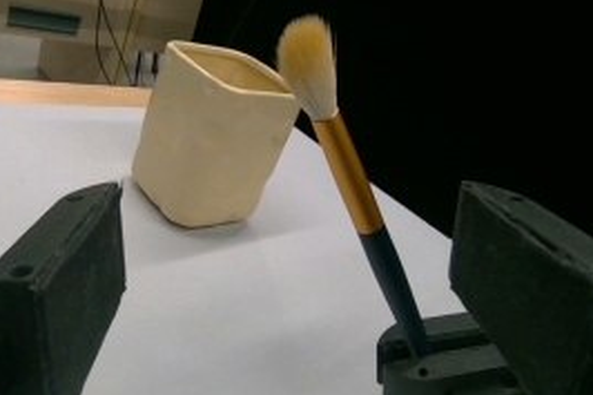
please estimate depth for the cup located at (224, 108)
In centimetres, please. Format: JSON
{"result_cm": 29.1}
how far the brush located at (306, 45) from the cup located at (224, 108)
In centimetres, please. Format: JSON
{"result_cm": 19.6}
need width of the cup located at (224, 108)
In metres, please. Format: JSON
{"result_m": 0.096}
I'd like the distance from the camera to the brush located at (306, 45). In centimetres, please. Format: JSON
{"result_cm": 9.7}
